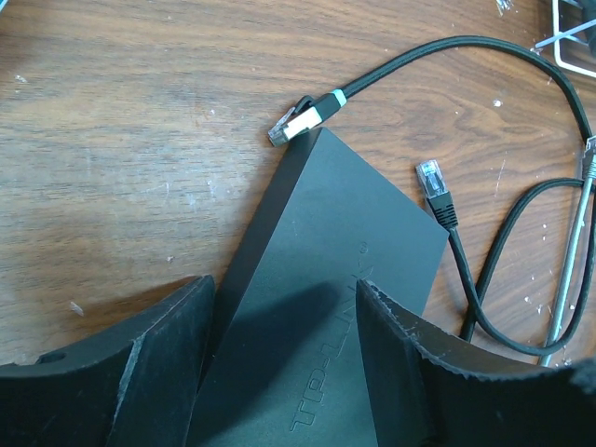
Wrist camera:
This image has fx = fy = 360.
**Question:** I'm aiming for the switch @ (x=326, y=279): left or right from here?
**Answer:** right

